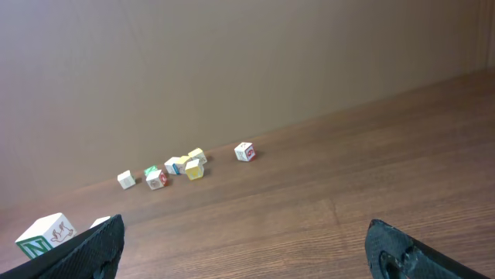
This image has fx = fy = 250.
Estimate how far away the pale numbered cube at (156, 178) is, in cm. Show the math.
Physical span ≈ 3.9 cm
Endpoints: (147, 182), (164, 176)
Span in pixels = √((164 − 147)² + (182 − 176)²) = 18 px
Distance from the camera = focal length × physical span / span in pixels = 250 × 3.9 / 18 = 54.2 cm
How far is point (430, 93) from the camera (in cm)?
55.3
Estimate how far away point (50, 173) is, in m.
0.706
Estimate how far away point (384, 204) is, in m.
0.323
